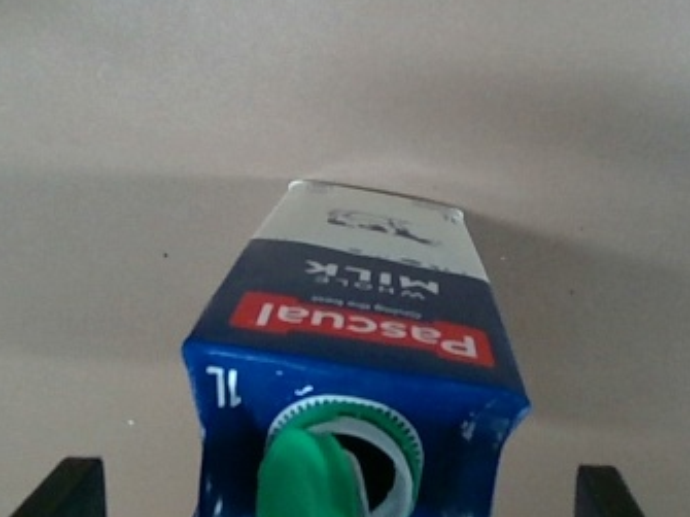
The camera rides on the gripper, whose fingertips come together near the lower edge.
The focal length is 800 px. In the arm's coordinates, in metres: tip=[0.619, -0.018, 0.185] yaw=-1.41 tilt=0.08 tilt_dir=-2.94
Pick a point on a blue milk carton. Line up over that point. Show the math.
Blue milk carton: pixel (359, 394)
Spot straight below the gripper: (341, 508)
Offset right in the image ≈ 0.004 m
Offset up in the image ≈ 0.028 m
Image right, in the arm's axes = (cos(yaw), sin(yaw)) = (cos(-1.41), sin(-1.41)) = (0.160, -0.987)
Image up, in the arm's axes = (-sin(yaw), cos(yaw)) = (0.987, 0.160)
Move = offset right * image right + offset up * image up = 0.004 * (0.160, -0.987) + 0.028 * (0.987, 0.160) = (0.028, 0.001) m
Goal = tip + move = (0.619, -0.018) + (0.028, 0.001) = (0.647, -0.017) m
Distance to move = sqrt(0.028^2 + 0.001^2) = 0.028 m
Already lined up (within 0.02 m)? 0.028 >= 0.02, so no
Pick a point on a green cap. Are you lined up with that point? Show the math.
Green cap: pixel (309, 495)
Spot straight below the gripper: (341, 508)
Offset right in the image ≈ -0.003 m
Offset up in the image ≈ 0.019 m
Image right, in the arm's axes = (cos(yaw), sin(yaw)) = (cos(-1.41), sin(-1.41)) = (0.160, -0.987)
Image up, in the arm's axes = (-sin(yaw), cos(yaw)) = (0.987, 0.160)
Move = offset right * image right + offset up * image up = -0.003 * (0.160, -0.987) + 0.019 * (0.987, 0.160) = (0.018, 0.006) m
Goal = tip + move = (0.619, -0.018) + (0.018, 0.006) = (0.637, -0.012) m
Distance to move = sqrt(0.018^2 + 0.006^2) = 0.019 m
Lined up (within 0.02 m)? 0.019 < 0.02, so yes
